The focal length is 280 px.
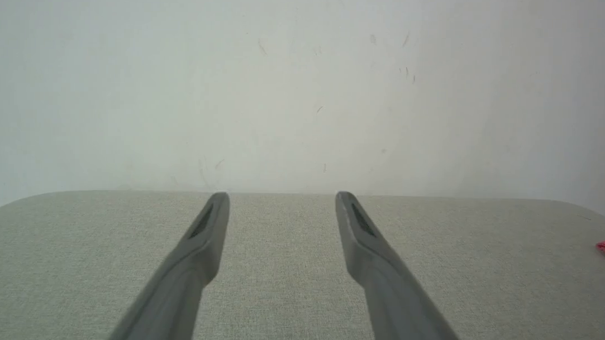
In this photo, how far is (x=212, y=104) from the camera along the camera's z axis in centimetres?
50.7

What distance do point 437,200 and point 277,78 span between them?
34.1cm

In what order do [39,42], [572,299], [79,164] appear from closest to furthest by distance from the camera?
[572,299]
[39,42]
[79,164]

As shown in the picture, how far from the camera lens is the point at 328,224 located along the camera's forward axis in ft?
1.224

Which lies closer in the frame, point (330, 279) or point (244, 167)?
point (330, 279)

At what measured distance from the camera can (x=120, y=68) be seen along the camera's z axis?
46.2cm

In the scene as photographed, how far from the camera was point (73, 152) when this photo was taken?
0.520 meters

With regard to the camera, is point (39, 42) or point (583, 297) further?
point (39, 42)

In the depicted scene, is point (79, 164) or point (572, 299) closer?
point (572, 299)

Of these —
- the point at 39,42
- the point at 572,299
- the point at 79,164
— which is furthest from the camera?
the point at 79,164

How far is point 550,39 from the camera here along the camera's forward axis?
526mm

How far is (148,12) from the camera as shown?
42.7 centimetres

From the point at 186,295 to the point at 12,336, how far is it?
27.3 cm

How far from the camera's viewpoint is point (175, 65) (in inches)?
18.49

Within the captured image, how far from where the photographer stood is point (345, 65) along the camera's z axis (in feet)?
1.648

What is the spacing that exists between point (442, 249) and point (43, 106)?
0.692 metres

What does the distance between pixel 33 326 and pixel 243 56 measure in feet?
1.435

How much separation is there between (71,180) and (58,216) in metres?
0.241

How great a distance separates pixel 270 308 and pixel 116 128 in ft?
1.529

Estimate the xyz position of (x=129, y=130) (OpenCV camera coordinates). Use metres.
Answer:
(-0.333, -0.076, 0.514)

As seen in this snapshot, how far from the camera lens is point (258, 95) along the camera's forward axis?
1.670 ft

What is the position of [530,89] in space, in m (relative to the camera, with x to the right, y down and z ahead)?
(0.474, -0.167, 0.569)

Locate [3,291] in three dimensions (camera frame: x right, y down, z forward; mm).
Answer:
(-283, 116, 240)
